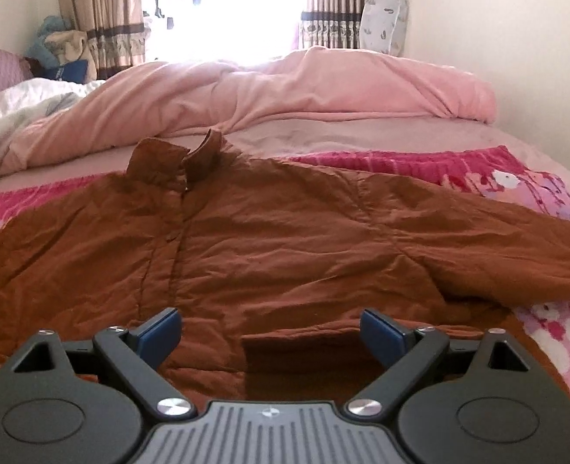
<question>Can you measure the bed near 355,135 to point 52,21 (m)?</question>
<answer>2.802 m</answer>
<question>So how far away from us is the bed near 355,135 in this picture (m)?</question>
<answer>0.681 m</answer>
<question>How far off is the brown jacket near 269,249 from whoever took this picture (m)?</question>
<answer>0.298 m</answer>
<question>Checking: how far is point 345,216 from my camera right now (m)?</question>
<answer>0.332 m</answer>
